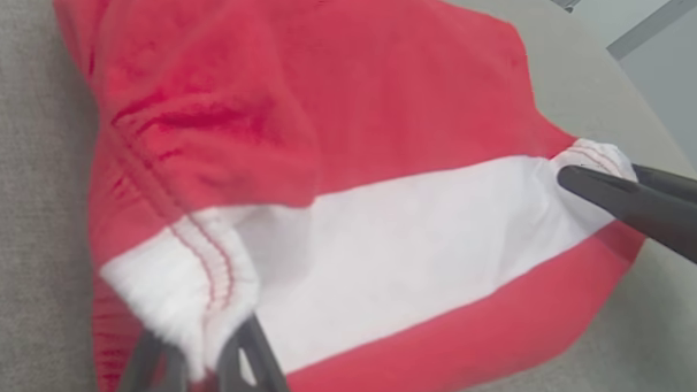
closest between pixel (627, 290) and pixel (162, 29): pixel (162, 29)
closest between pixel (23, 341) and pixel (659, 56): pixel (23, 341)
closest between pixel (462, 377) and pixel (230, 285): pixel (230, 285)
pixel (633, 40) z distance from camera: 111.1 cm
